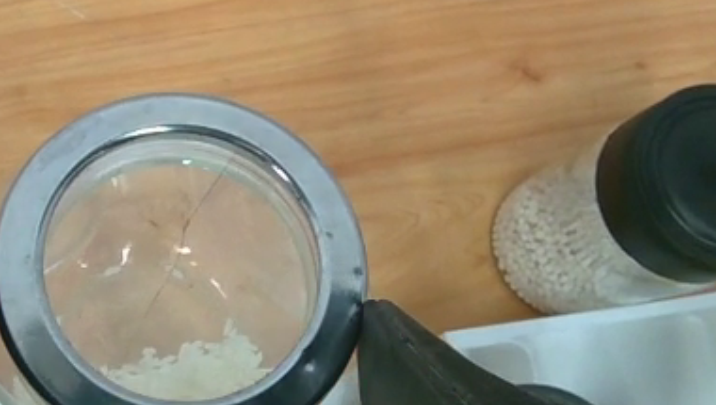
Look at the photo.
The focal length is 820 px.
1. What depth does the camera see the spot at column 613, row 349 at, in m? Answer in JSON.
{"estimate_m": 0.372}
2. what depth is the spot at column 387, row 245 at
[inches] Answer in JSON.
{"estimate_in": 14.2}
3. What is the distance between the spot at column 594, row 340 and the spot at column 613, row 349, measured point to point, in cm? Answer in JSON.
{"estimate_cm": 0.9}
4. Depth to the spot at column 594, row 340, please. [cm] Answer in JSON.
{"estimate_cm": 37.1}
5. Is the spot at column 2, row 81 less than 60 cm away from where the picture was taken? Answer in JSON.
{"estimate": true}
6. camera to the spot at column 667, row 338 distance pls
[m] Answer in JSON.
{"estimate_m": 0.379}
